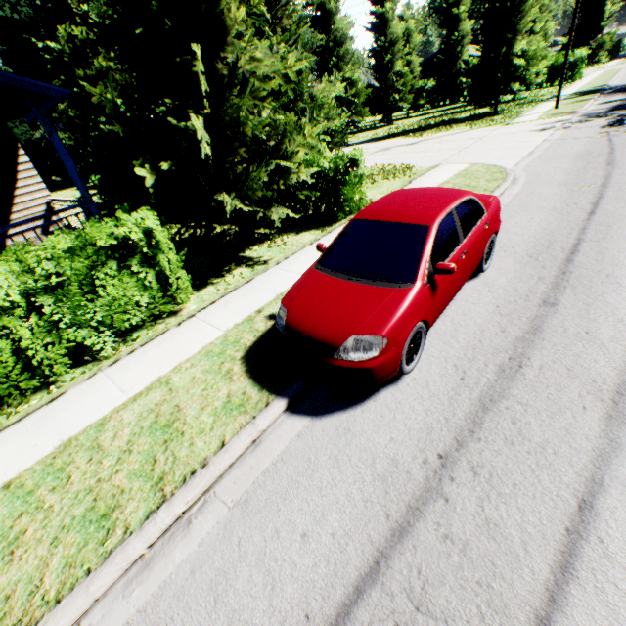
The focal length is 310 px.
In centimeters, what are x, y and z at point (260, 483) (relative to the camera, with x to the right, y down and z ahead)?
(-55, 179, 327)

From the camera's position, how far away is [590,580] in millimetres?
2227

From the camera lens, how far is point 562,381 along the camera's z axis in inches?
142

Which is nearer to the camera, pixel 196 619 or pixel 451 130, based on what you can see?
pixel 196 619

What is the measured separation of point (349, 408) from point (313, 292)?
1571mm

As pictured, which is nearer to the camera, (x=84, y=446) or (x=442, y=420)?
(x=442, y=420)

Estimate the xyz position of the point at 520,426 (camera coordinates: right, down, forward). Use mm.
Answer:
(2162, 1185, 3256)

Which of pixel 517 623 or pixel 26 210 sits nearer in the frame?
pixel 517 623

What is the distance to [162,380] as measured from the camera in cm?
477

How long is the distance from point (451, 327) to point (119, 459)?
188 inches

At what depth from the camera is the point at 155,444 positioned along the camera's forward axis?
3.80 metres

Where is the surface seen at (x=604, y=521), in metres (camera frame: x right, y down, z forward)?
(2.32, 1.66, 2.48)

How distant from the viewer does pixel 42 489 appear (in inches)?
140

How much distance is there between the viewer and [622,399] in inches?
130

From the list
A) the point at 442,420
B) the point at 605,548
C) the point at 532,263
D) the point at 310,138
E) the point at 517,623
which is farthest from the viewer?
the point at 310,138

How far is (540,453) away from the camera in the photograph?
300cm

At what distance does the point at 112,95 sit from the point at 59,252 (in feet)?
10.8

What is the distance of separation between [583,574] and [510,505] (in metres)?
0.56

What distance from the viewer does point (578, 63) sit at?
113ft

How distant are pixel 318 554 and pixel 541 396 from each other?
2.87 meters

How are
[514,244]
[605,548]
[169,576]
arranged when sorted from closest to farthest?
[605,548] → [169,576] → [514,244]

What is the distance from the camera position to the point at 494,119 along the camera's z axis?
22.0 metres

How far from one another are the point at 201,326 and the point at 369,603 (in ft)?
15.6
